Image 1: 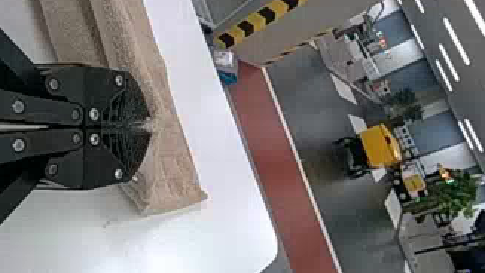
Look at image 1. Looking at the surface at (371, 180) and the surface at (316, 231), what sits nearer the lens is the surface at (316, 231).
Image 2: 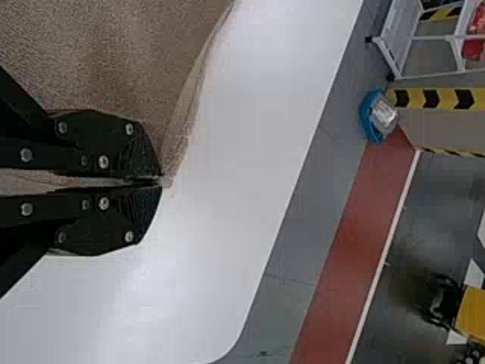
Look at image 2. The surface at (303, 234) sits 6.0 feet from the camera.
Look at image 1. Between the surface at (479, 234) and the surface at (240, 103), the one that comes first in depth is the surface at (240, 103).
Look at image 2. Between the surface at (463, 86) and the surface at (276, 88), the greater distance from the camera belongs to the surface at (463, 86).
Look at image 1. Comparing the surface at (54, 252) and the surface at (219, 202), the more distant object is the surface at (219, 202).
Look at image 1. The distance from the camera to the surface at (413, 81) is 39.7 feet.
